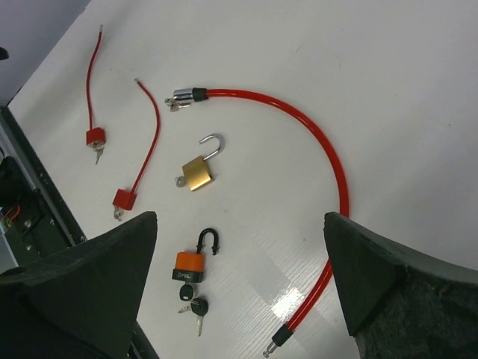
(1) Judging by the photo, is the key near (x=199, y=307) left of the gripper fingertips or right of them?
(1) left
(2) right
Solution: (1) left
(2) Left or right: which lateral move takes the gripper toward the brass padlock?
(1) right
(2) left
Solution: (2) left
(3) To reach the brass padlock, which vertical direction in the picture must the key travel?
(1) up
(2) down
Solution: (1) up
